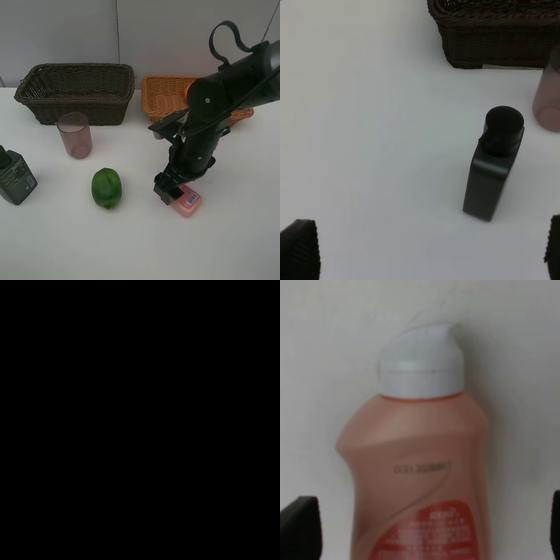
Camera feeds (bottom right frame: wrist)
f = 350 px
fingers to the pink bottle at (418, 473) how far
1.7 centimeters

